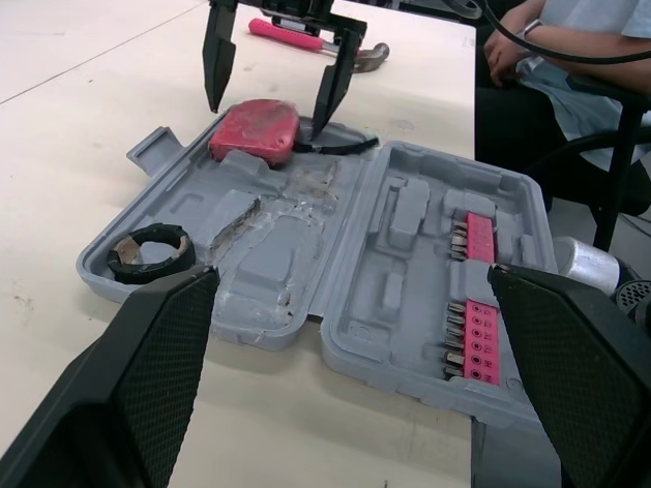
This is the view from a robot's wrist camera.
1. Camera distance of the spot at pixel [551, 133] (centimetres)?
~87.9 cm.
2. what is distance of the open tool case near [408, 255] to the camera
(Unit: centimetres)
~24.3 cm.
3. What's the camera's distance to the spot at pixel [246, 125] (centimetres)?
~29.9 cm.
4. How far off is the open tool case near [408, 255] from the spot at pixel [246, 125] (centimetres)?
~15.5 cm.
5. Between the spot at pixel [466, 279] and the spot at pixel [342, 435], which is at greater depth?
The spot at pixel [466, 279].
6. Determine whether the spot at pixel [549, 104] or the spot at pixel [24, 393] is closer to the camera.
The spot at pixel [24, 393].
7. Measure how far the spot at pixel [549, 104] and the spot at pixel [24, 393] are from each other. (Unit: centimetres)
~100.6 cm.
